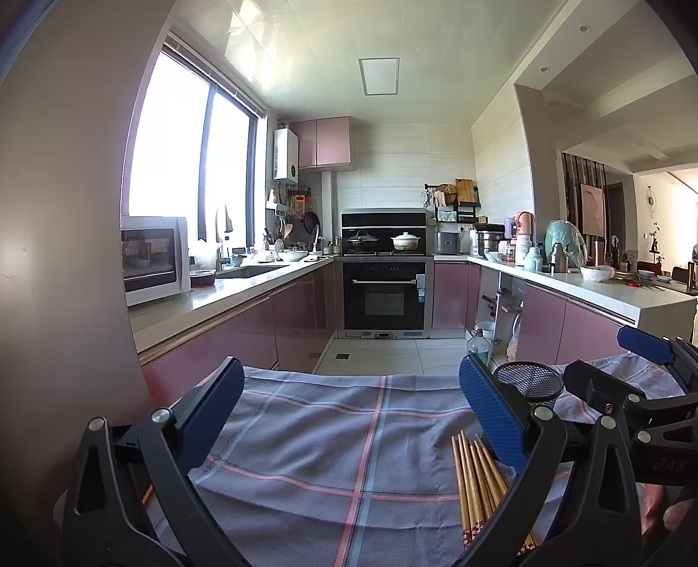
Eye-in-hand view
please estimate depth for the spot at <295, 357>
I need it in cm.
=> 138.4 centimeters.
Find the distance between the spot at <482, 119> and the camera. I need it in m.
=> Its depth is about 2.142 meters.
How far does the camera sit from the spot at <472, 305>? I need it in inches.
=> I'd say 88.1 inches.
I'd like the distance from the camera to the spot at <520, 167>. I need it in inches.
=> 63.4 inches from the camera.
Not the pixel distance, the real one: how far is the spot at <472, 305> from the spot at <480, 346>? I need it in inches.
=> Approximately 25.2 inches.
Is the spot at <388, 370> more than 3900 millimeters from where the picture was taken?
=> No.
